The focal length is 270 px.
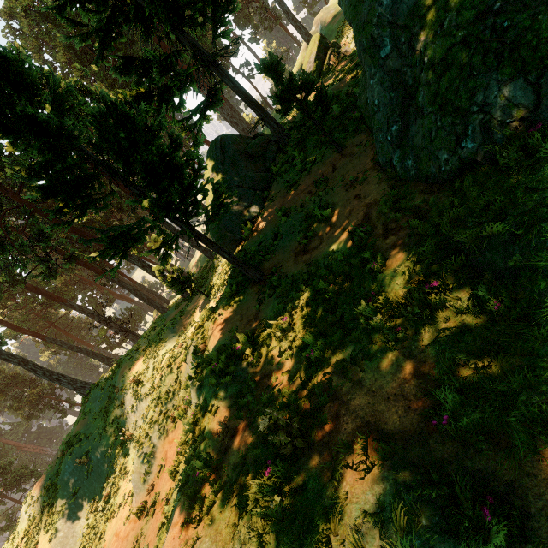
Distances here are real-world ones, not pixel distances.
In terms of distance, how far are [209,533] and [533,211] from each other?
647 cm

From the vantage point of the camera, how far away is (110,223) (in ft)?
132

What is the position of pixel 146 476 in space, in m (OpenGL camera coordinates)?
(-5.39, -8.59, -11.62)

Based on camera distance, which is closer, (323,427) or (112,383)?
(323,427)

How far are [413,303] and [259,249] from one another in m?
6.82

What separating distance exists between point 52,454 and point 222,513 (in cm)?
8520

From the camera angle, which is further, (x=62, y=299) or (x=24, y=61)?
(x=62, y=299)

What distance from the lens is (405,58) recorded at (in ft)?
19.1

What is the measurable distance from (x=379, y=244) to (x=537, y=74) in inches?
125

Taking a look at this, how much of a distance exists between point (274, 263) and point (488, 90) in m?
6.73

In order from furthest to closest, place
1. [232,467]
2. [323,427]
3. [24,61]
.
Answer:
[24,61] > [232,467] > [323,427]

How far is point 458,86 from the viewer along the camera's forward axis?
446 cm

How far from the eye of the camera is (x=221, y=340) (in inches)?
338

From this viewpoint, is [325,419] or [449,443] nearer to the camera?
[449,443]

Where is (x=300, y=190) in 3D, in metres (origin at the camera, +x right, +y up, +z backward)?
(1.01, 3.11, -10.22)

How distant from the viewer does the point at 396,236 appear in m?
5.44

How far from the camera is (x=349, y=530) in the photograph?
8.68 ft

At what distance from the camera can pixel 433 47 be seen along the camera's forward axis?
16.0ft

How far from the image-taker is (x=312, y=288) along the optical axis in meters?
6.82

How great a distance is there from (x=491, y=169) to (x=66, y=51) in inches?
2442

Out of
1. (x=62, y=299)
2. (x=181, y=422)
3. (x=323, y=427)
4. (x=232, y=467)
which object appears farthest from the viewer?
(x=62, y=299)

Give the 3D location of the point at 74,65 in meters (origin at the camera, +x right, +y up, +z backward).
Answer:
(-23.00, 23.98, -31.52)

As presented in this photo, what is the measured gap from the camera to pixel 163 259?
9.52 metres
